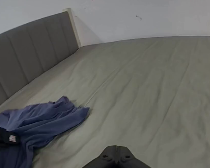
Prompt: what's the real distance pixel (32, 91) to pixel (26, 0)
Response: 1.265 m

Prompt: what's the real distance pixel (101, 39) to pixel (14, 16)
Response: 1.256 m

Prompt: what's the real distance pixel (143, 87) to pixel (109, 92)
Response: 0.116 m

